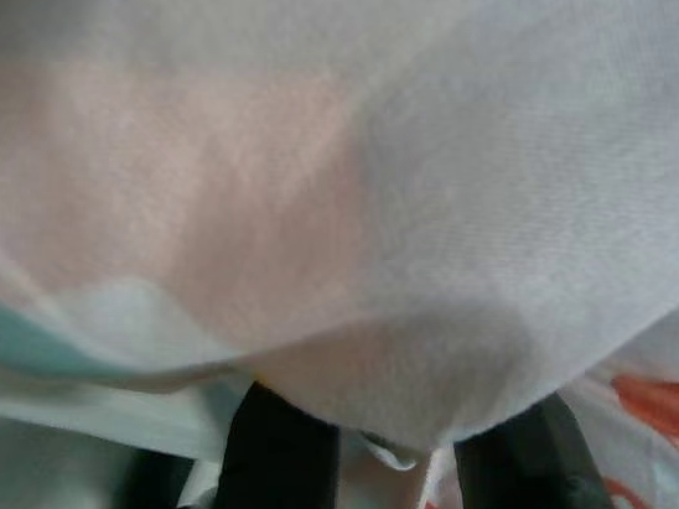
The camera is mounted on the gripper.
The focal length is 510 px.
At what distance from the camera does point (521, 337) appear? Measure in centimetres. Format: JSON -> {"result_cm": 6.0}
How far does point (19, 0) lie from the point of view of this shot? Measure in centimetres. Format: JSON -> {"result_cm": 6.4}
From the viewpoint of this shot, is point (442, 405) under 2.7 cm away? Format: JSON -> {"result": false}
